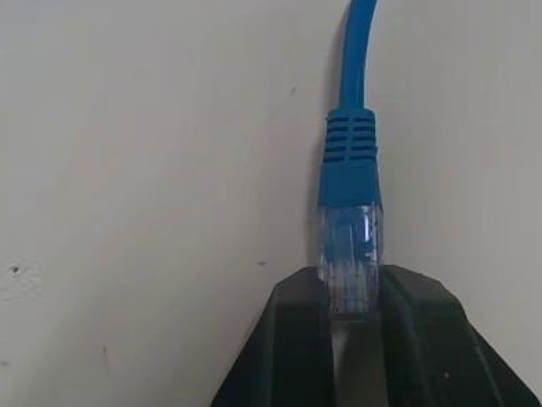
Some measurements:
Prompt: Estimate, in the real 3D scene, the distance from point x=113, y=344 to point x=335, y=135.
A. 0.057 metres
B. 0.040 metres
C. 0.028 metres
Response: A

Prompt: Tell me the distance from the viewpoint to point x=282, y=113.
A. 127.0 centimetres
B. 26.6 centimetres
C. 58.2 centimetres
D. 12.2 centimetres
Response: D

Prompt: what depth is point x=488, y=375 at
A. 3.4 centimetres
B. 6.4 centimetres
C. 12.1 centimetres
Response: B

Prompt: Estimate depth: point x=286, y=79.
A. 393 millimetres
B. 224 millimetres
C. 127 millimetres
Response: C

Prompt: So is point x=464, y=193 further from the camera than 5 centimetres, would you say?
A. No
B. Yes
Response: B

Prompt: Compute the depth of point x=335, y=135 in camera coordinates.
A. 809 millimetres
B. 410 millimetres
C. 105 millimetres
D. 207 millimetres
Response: C

